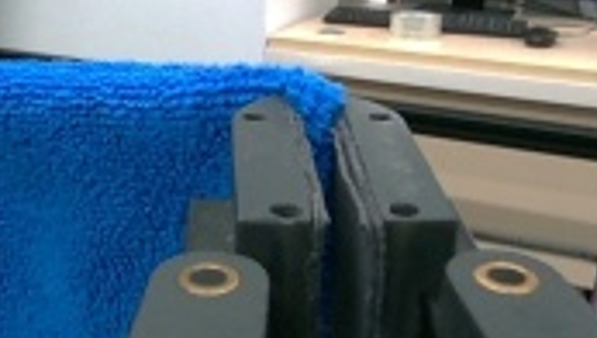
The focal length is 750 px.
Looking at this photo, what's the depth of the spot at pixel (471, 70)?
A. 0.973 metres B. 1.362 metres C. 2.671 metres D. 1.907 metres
B

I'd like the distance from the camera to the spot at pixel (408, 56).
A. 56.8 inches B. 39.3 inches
A

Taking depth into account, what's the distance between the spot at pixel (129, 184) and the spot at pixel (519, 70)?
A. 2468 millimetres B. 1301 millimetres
B

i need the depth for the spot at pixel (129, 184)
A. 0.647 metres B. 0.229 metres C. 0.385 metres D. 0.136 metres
D

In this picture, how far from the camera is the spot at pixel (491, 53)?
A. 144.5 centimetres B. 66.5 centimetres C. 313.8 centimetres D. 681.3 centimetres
A

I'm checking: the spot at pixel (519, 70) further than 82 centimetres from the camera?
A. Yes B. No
A

